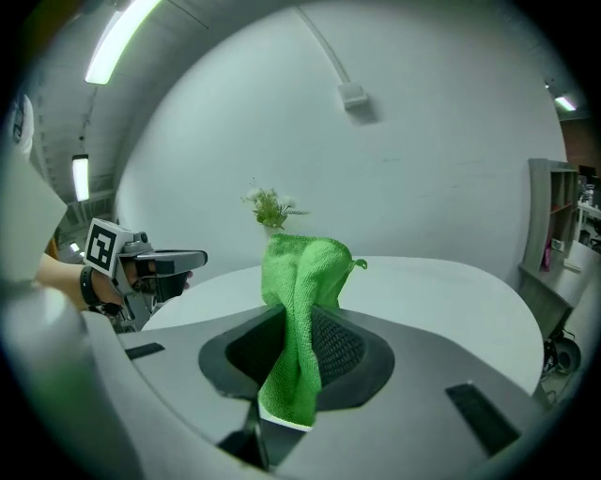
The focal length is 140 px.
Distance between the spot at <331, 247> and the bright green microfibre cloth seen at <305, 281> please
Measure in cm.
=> 3.8
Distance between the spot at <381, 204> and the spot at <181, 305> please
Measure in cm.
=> 92.2
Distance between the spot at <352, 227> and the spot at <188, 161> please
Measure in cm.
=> 98.5
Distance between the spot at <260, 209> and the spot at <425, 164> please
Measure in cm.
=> 62.7
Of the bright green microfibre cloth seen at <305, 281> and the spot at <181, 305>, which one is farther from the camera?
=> spot at <181, 305>
